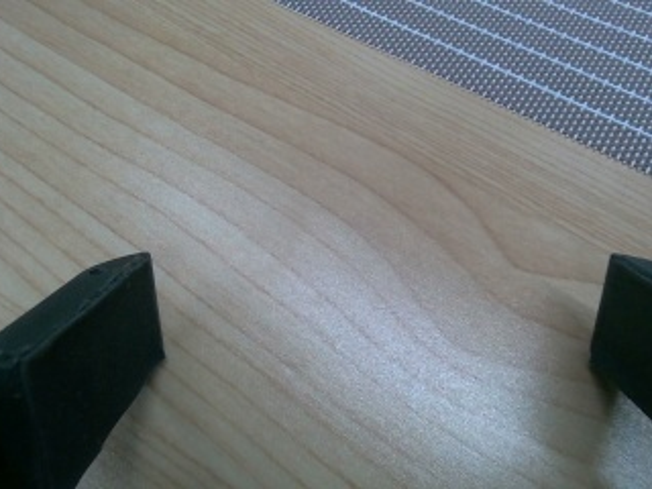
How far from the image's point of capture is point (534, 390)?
91 millimetres

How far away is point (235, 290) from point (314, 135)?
1.91 inches

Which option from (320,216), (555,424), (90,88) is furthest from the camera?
(90,88)

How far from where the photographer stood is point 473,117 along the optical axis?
0.124 metres

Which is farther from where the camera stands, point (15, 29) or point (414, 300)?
point (15, 29)

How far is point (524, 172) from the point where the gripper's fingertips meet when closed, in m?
0.049

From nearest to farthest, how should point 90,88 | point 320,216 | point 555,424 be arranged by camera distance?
point 555,424
point 320,216
point 90,88

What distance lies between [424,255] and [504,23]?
0.089 m

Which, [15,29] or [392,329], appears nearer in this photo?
[392,329]

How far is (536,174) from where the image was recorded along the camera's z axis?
115 millimetres

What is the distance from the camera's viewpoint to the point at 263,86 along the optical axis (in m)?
0.130

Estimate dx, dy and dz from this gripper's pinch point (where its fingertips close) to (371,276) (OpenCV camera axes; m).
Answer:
(-0.001, 0.001, -0.009)

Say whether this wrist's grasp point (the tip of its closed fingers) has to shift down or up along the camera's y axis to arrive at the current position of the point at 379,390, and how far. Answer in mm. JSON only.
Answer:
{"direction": "down", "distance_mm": 24}

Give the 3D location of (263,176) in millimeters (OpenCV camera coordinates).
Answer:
(-16, -18, 116)

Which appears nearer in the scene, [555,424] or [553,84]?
[555,424]

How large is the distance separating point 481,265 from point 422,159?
3.3 centimetres

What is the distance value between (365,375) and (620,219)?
0.075 meters

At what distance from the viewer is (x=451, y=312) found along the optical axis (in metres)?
0.099

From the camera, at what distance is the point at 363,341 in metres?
0.097

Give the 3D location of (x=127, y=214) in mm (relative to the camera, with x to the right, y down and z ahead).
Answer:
(-50, -7, 112)

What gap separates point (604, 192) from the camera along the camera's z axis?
0.368 ft

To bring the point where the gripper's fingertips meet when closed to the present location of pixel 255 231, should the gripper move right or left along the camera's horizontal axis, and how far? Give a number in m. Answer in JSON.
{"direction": "left", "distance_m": 0.028}

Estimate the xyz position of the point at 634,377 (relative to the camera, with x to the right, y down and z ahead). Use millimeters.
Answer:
(52, 23, 73)

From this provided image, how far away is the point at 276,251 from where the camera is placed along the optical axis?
106 millimetres

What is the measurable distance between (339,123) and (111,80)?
0.231 ft

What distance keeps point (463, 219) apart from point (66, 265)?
97 millimetres

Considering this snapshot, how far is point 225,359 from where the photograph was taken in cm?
9.5
